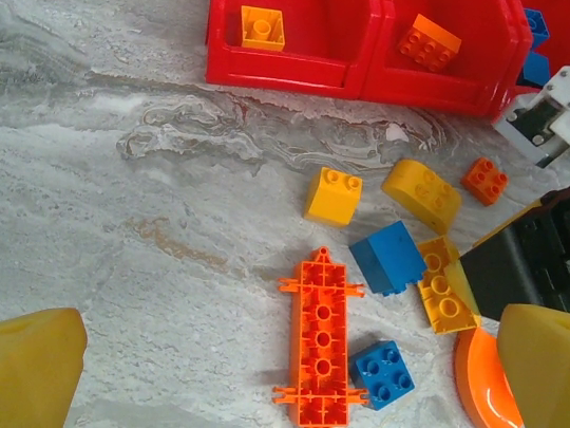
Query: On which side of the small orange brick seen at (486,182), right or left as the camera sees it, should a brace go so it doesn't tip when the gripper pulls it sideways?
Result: left
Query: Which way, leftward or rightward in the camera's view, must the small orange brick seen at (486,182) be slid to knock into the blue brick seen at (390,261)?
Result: leftward
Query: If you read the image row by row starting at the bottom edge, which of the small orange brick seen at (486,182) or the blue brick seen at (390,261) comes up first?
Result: the blue brick
